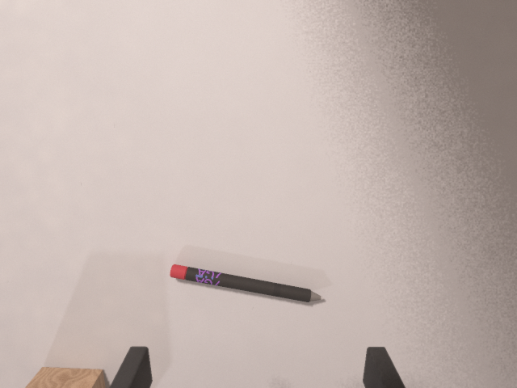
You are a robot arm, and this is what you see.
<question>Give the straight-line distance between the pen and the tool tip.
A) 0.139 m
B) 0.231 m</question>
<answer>A)</answer>
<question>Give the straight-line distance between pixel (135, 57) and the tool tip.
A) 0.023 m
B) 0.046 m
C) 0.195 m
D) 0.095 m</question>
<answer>C)</answer>
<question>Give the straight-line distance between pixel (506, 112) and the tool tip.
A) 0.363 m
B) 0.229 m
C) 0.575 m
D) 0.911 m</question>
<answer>B)</answer>
